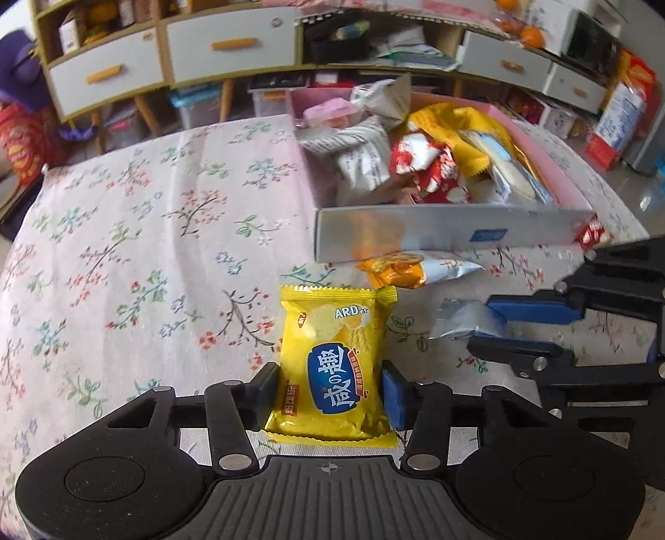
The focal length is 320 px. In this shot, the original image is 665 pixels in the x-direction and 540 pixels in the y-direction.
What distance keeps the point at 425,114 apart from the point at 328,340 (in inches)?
8.39

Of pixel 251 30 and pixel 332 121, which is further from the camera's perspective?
pixel 251 30

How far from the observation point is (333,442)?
119 millimetres

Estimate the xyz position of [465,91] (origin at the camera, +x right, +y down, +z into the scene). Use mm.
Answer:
(536, -731, 1081)

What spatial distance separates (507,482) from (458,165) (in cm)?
22.4

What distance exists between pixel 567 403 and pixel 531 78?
135.1 cm

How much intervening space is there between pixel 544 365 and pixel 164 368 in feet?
0.634

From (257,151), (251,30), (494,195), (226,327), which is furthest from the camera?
(251,30)

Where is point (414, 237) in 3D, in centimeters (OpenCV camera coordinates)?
(5.2, -2.1, 19.8)

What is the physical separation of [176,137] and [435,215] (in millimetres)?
285

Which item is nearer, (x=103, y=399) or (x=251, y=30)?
(x=103, y=399)

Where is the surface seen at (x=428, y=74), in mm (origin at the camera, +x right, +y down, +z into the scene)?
(321, -666, 909)

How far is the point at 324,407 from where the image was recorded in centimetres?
12.3

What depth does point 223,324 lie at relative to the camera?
0.178 meters

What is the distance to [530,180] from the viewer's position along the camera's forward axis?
0.191 m

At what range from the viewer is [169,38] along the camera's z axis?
615 mm

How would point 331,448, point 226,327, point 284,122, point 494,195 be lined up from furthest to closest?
point 284,122, point 494,195, point 226,327, point 331,448

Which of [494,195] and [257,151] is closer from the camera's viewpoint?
[494,195]

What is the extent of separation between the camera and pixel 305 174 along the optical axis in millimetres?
190

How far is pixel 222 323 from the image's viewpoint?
0.178m

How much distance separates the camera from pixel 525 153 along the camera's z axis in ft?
0.938

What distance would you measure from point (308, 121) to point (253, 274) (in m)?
0.122

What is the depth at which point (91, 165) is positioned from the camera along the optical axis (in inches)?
10.94
